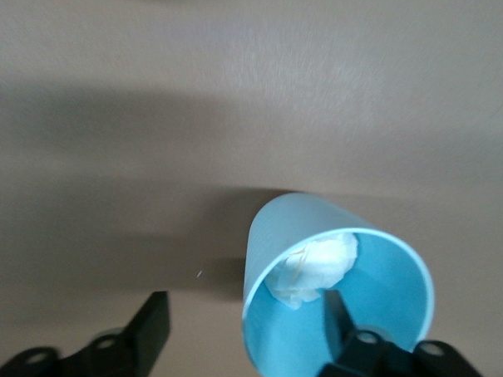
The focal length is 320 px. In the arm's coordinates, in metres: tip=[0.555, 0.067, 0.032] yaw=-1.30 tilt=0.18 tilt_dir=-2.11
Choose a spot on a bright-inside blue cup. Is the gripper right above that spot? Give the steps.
Bright-inside blue cup: pixel (387, 291)
Spot straight below the gripper: (246, 299)
Error right in the image: about 0.064 m
Error up in the image: about 0.011 m
Image right, in the arm's axes = (cos(yaw), sin(yaw)) = (cos(-1.30), sin(-1.30)) = (0.267, -0.964)
Image up, in the arm's axes = (-sin(yaw), cos(yaw)) = (0.964, 0.267)
Move = error right * image right + error up * image up = 0.064 * (0.267, -0.964) + 0.011 * (0.964, 0.267) = (0.028, -0.059) m
Target = tip + move = (0.555, 0.067) + (0.028, -0.059) = (0.583, 0.008) m
Length of the move = sqrt(0.028^2 + (-0.059)^2) = 0.065 m
Lined up (within 0.02 m)? 0.065 >= 0.02, so no
